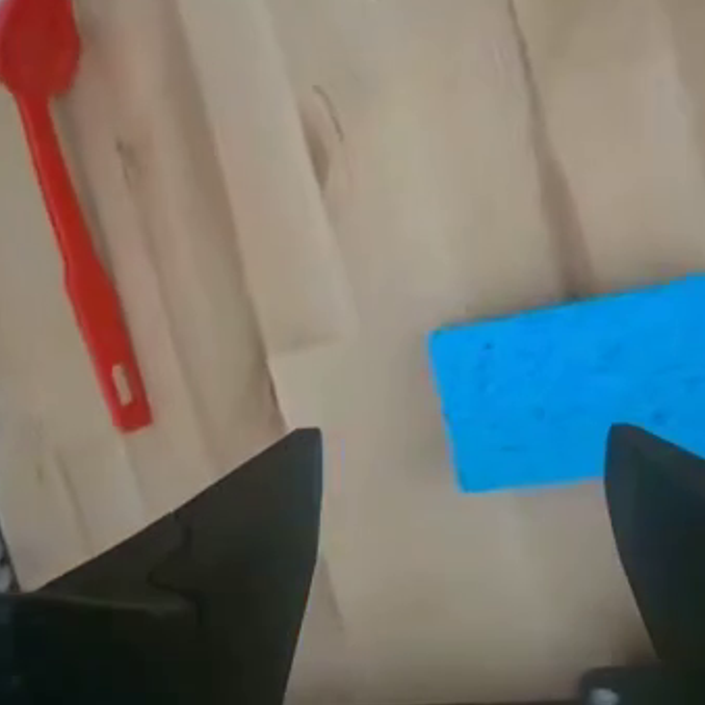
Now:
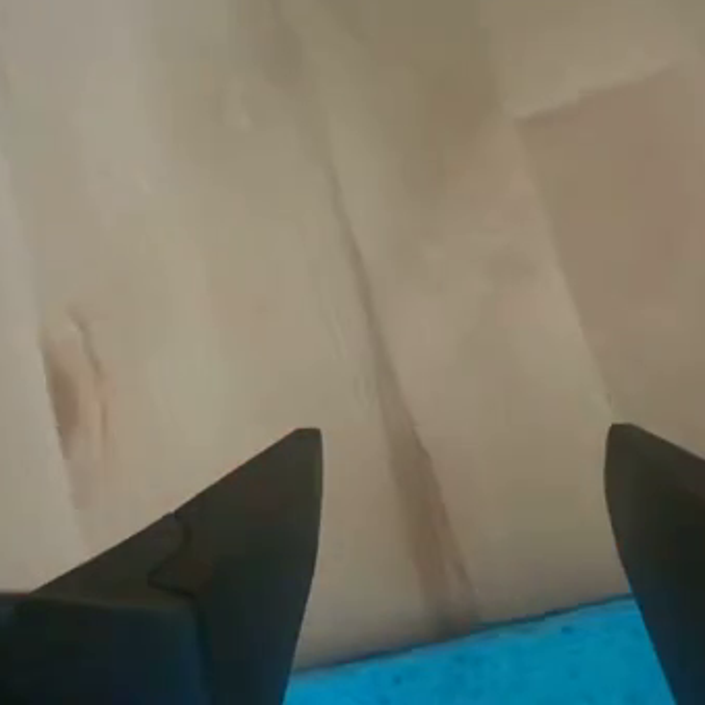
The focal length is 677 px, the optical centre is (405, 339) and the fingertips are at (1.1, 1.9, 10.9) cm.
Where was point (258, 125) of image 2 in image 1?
out of view
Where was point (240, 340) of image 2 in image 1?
[436, 108]
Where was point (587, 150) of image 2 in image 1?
out of view
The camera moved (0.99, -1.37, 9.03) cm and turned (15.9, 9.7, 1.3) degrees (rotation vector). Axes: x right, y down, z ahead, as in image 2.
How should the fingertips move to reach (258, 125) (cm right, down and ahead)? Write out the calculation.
Match in image 1: out of view, so can't triangulate
Estimated depth: about 18.1 cm
Right of the camera = (x - centre x) * depth / focal length = (258 - 405) * 18.1 / 677 = -3.9 cm
Down from the camera = (y - centre y) * depth / focal length = (125 - 339) * 18.1 / 677 = -5.7 cm
From the fingertips = (right, down, depth) - fingertips = (-3.9, -5.7, 18.1) - (1.1, 1.9, 10.9) = (-5.0, -7.6, 7.2) cm
Is that point where the fingertips would close? no
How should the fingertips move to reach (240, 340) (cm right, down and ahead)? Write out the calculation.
Match in image 1: (436, 108)
Lens distortion: small
Without the rotation = (436, 108) rotated by (-15.9, -9.7, -1.3) degrees = (319, 304)
Shift in x = 319 - 240 = 79 px
Pixels from centre = 319 - 405 = -86 px
Depth = (focal length * move right - pixels from centre * move ahead) / shift = (677 * 0.99 - (-86) * 9.03) / 79 = (670.23 - (-776.58)) / 79 = 1446.81 / 79 = 18.3 cm
Right of the camera = (x - centre x) * depth / focal length = (240 - 405) * 18.3 / 677 = -4.5 cm
Down from the camera = (y - centre y) * depth / focal length = (340 - 339) * 18.3 / 677 = 0.0 cm
From the fingertips = (right, down, depth) - fingertips = (-4.5, 0.0, 18.3) - (1.1, 1.9, 10.9) = (-5.6, -1.9, 7.4) cm
Is that point where the fingertips would close? no
